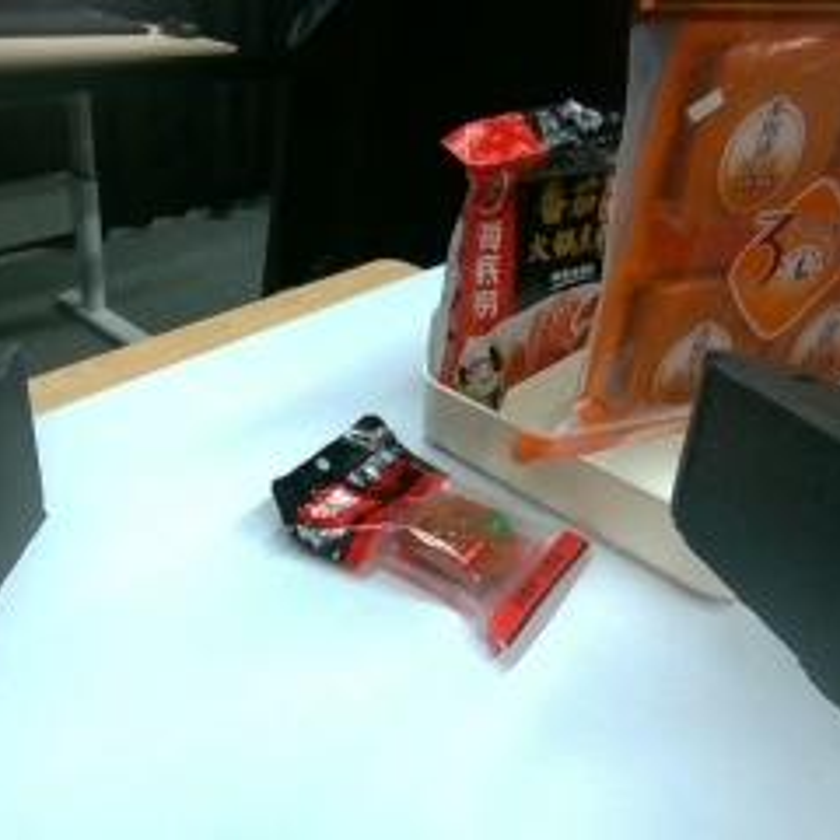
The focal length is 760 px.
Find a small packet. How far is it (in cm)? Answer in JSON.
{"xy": [376, 509], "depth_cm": 42.2}
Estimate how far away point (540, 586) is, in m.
0.384
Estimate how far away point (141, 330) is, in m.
1.990
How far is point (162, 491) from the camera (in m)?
0.445
